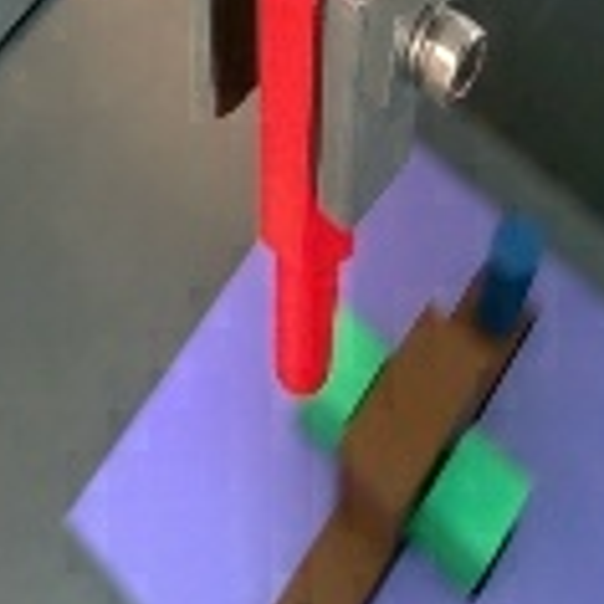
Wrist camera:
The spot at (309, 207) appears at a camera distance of 155 mm.
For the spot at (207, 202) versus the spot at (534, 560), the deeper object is the spot at (207, 202).
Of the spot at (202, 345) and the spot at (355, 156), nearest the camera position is the spot at (355, 156).
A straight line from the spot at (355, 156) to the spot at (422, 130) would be 387 mm long.
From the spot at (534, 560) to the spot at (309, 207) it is 259 mm.
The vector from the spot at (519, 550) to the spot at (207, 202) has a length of 240 mm.
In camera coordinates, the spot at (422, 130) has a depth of 509 mm.
